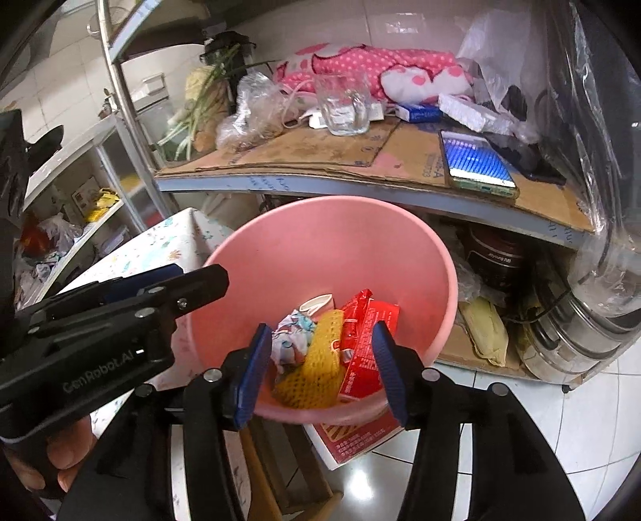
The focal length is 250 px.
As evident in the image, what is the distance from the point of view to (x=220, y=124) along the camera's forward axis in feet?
1.138

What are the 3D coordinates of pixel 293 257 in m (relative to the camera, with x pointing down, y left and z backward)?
(-0.009, 0.033, -0.297)

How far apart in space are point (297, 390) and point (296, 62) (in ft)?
2.202

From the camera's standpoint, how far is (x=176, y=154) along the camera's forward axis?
0.428 m

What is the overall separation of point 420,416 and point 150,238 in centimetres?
39.2

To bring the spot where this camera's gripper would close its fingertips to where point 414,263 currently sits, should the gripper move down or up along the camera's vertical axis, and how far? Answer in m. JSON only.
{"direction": "up", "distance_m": 0.038}

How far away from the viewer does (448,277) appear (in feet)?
0.534

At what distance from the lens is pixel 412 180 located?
23.0 cm

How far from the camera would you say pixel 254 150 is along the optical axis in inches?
14.43

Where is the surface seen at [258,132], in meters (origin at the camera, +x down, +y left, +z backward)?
(-0.220, 0.105, -0.359)

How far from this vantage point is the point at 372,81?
38.5 centimetres

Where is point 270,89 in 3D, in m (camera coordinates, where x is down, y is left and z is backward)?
(-0.268, 0.077, -0.303)

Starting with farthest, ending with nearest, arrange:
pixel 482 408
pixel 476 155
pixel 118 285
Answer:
pixel 476 155 → pixel 118 285 → pixel 482 408

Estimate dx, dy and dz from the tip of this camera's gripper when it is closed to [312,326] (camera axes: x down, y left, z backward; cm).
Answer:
(4.1, 1.2, -17.2)

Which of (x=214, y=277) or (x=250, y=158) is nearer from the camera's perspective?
(x=214, y=277)

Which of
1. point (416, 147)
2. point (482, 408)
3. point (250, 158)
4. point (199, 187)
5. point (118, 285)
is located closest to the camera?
point (482, 408)

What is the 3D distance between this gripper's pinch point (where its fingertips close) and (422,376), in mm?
64

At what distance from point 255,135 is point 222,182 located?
0.331 ft

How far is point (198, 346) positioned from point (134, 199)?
987mm

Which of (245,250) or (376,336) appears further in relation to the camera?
(245,250)

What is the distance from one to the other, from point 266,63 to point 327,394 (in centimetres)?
69.7

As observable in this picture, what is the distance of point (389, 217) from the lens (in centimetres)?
23.7

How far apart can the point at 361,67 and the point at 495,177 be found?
381mm

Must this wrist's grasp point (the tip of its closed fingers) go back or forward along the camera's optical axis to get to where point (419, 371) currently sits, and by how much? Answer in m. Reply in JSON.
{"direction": "back", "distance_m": 0.049}

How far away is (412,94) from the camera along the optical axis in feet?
1.184

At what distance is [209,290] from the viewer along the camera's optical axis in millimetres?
117

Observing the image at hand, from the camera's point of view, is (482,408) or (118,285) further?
(118,285)
